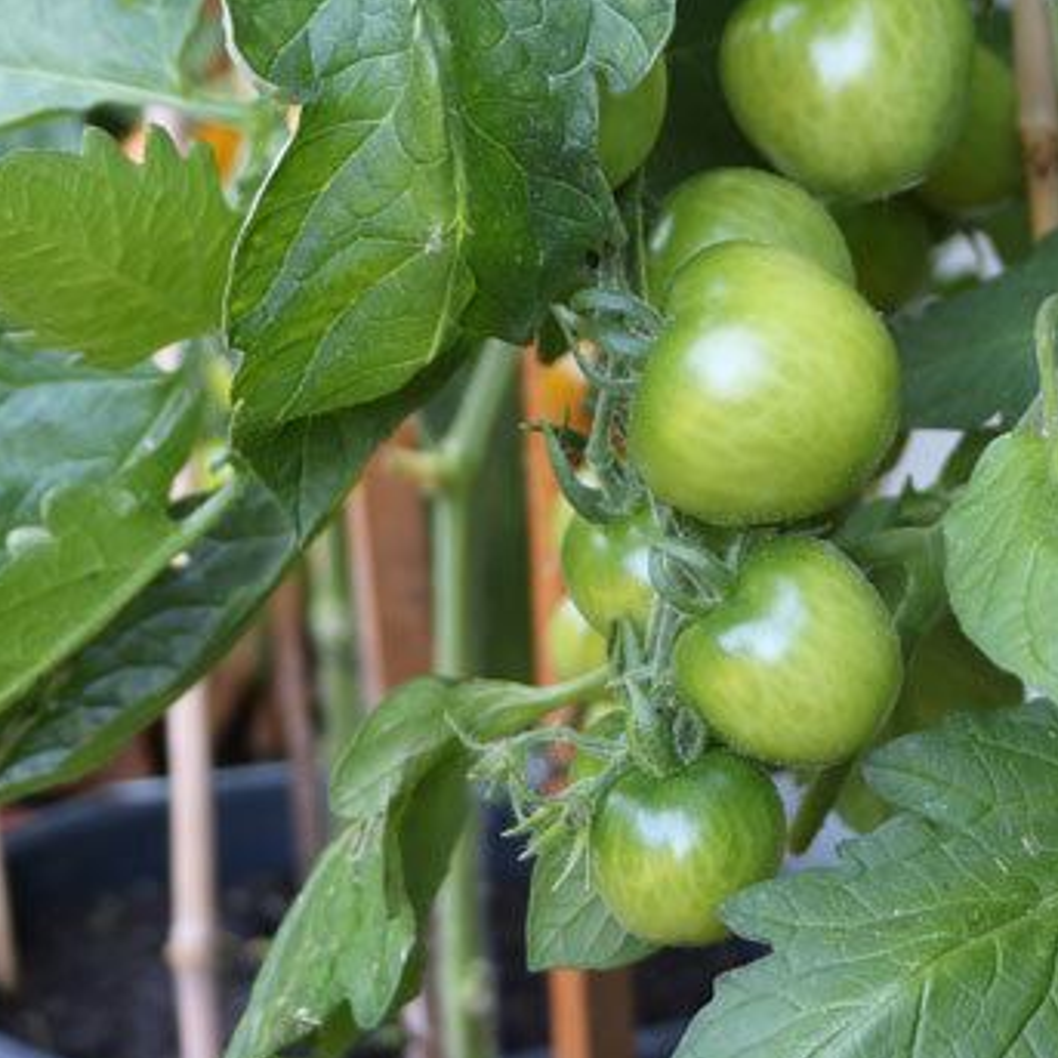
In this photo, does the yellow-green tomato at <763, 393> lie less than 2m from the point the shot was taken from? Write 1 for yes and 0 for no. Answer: 1
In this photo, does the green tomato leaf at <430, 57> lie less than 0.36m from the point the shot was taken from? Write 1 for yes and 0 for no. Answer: 0
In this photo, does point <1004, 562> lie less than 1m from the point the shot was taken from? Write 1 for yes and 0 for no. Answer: 1
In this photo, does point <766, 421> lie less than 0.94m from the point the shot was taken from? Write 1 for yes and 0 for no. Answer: 1
